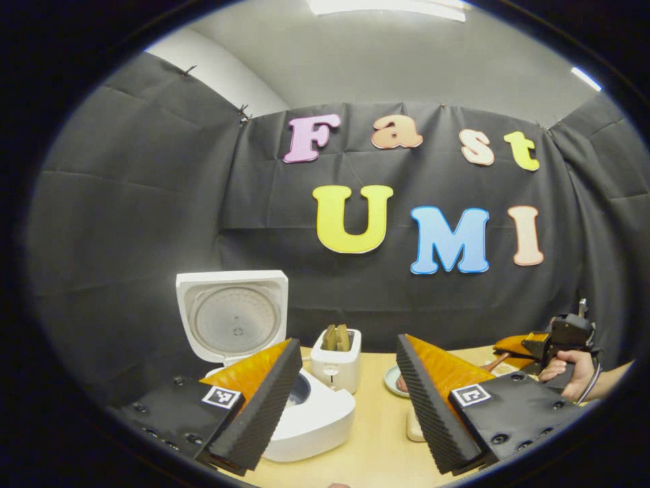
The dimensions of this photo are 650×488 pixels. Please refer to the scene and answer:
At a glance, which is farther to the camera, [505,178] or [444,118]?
[444,118]

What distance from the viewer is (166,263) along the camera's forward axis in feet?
2.43

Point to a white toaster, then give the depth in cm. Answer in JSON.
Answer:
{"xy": [334, 360], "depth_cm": 49.7}

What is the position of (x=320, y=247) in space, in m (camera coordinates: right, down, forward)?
(-0.020, 0.015, 0.935)

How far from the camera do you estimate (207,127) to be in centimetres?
89.0

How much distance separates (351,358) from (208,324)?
1.228ft

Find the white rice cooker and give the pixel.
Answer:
(317, 421)

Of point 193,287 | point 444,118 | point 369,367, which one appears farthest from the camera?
point 444,118

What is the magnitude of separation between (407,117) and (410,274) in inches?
36.00

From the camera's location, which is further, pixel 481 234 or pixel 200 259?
pixel 200 259

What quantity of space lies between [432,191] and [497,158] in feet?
1.51

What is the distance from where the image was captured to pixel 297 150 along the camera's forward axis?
3.374 feet

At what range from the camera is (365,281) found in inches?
35.10

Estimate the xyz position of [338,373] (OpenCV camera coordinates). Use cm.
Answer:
(2.8, 39.4, 48.6)

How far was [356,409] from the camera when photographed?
16.91 inches

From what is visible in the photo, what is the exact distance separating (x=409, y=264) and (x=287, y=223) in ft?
1.90

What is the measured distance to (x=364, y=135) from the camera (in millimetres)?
954

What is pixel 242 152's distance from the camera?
109.3 cm

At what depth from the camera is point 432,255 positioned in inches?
32.82
